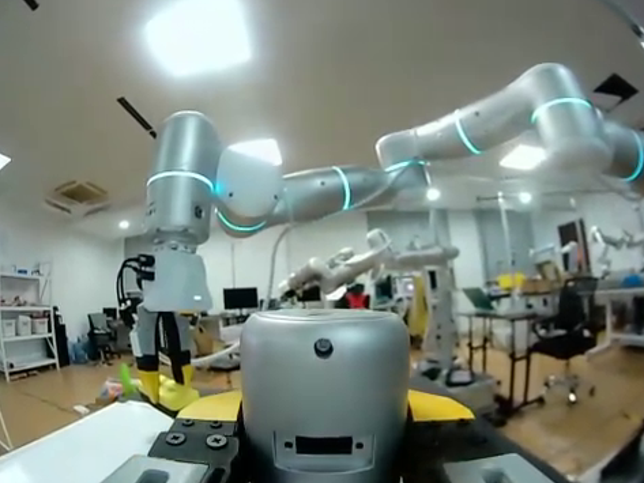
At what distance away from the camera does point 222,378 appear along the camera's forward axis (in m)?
3.07

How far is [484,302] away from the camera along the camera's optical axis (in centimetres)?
195.5

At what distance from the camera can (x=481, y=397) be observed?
150.6cm

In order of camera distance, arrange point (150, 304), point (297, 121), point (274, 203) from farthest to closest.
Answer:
point (297, 121)
point (274, 203)
point (150, 304)

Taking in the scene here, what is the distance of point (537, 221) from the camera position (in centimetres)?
465.8

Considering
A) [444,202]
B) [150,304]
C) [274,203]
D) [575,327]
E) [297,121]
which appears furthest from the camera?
[444,202]

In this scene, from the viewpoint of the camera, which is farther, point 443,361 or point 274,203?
point 443,361

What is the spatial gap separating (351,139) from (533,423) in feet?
10.39

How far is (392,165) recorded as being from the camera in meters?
0.59

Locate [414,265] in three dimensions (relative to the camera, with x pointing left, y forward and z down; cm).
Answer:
(-60.6, 182.0, 15.5)

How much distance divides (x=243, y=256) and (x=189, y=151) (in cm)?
478.2

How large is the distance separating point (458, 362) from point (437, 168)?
2.81m

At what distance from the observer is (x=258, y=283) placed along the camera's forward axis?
485.9 cm

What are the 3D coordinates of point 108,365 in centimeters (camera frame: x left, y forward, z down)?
(349.2, 339.0, 188.0)

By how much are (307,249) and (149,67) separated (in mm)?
3916

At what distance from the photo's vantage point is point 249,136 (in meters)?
2.84

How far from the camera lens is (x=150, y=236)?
0.33 meters

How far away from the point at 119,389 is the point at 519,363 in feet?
12.61

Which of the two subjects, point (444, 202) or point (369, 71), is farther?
point (444, 202)

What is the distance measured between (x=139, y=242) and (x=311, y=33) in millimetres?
4847

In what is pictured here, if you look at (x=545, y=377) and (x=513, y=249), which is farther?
(x=513, y=249)

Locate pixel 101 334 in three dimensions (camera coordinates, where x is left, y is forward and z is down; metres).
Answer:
(3.796, 3.676, 1.455)

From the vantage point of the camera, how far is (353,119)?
106.82 inches
